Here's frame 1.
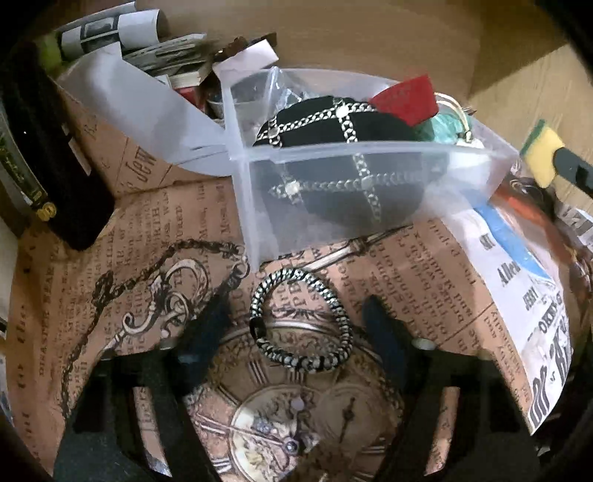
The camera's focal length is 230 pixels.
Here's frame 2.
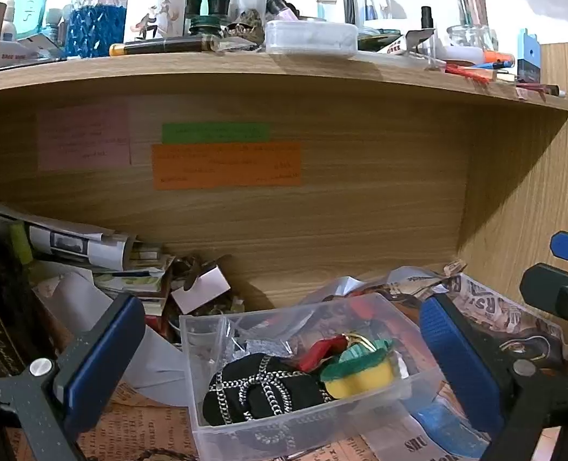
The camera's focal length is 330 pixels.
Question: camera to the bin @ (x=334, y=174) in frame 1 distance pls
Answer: Close to 9.0 centimeters.

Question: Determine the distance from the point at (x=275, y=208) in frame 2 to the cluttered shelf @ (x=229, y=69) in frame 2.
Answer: Approximately 28.4 centimeters.

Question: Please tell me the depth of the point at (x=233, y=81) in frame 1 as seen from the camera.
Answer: 16.3 centimeters from the camera.

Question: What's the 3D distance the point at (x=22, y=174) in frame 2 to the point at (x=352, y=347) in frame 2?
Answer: It comes to 49.3 centimeters.

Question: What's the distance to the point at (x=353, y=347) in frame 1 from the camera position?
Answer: Around 10.6 centimeters.

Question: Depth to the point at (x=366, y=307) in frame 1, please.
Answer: The camera is 10.7 centimeters from the point at (x=366, y=307) in frame 1.

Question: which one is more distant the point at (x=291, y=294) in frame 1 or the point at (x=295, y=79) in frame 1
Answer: That would be the point at (x=295, y=79) in frame 1.

